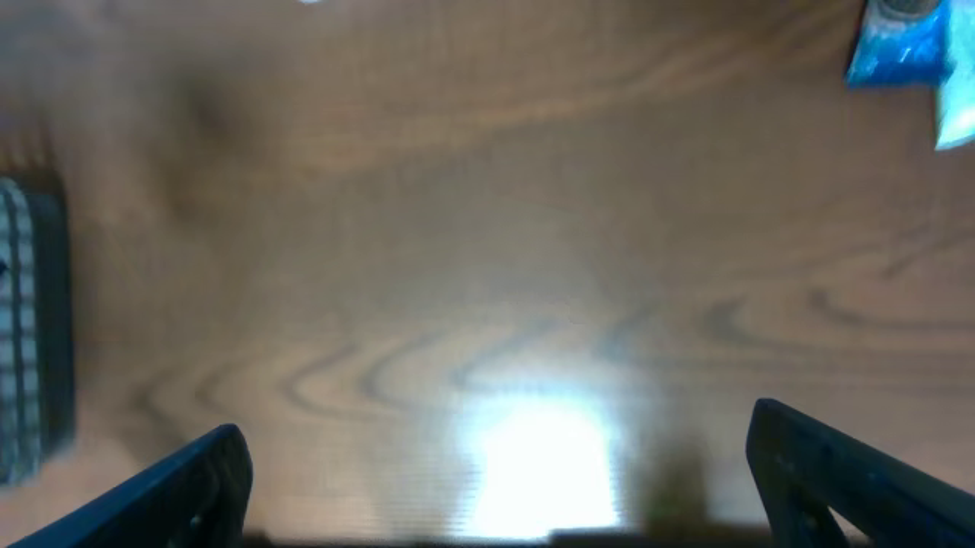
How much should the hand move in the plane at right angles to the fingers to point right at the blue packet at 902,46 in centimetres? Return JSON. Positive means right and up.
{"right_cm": 29.7, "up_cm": 7.3}
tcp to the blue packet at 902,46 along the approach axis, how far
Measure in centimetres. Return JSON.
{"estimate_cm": 31.5}
